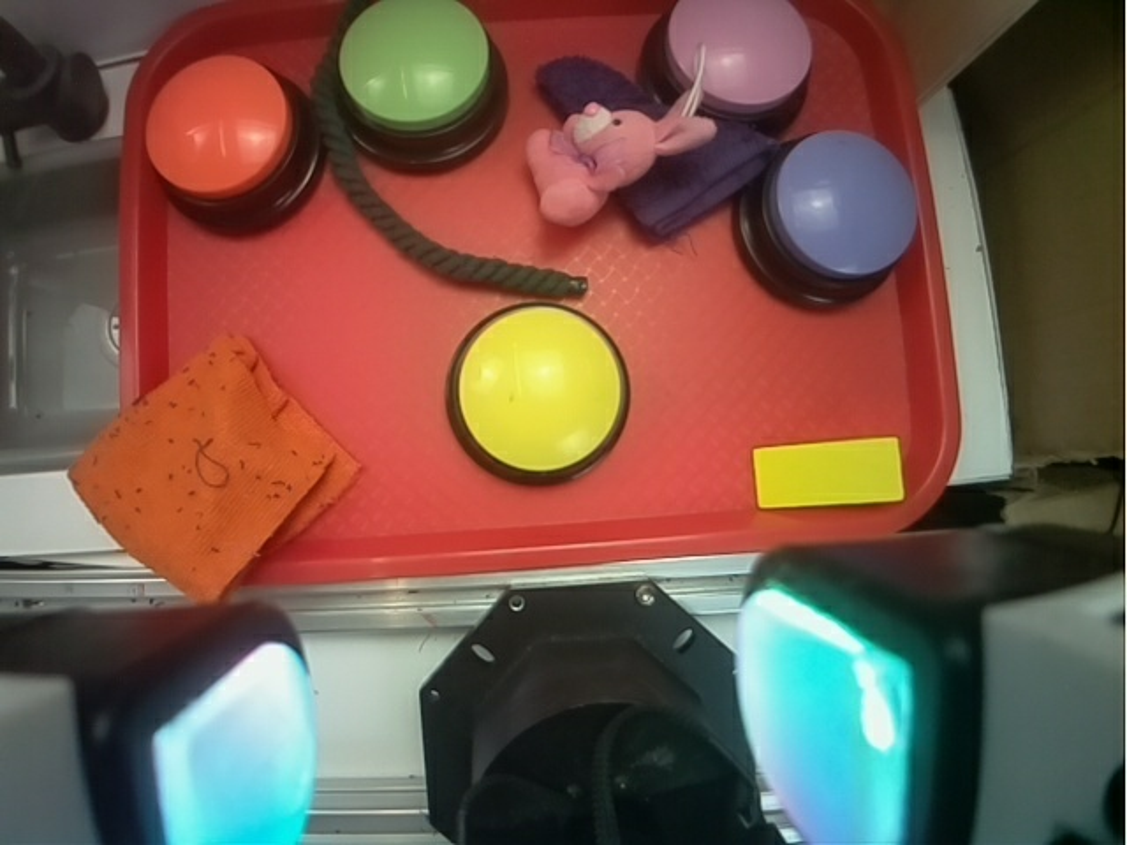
At full length, the yellow card measures close to 7.1 cm.
The width of the yellow button located at (537,391) is 8.2 cm.
The range from the camera to the yellow card is 27.8 cm.
To grasp the yellow card, the gripper must open about 3.1 cm.
The segment joining the yellow card located at (830,474) and the yellow button located at (537,391) has a length of 14.9 cm.
As the crow flies, the green button located at (418,62) to the red tray located at (705,405) is 21.1 cm.
